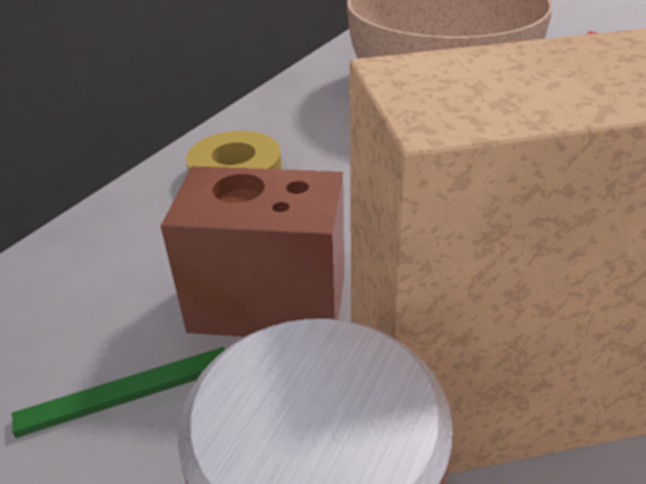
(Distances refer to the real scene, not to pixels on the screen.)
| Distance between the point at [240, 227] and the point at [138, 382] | 0.094 m |
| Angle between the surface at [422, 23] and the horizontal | 63° |
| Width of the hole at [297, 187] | 0.012 m |
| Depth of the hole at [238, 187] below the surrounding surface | 0.010 m |
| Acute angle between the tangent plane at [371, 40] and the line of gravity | 3° |
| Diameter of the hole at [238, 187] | 0.027 m |
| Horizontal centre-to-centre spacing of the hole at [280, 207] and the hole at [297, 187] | 0.018 m |
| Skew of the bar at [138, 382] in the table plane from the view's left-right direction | 22° |
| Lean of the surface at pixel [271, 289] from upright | 0° |
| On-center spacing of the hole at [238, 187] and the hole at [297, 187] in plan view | 0.030 m |
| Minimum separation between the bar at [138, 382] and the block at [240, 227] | 0.012 m |
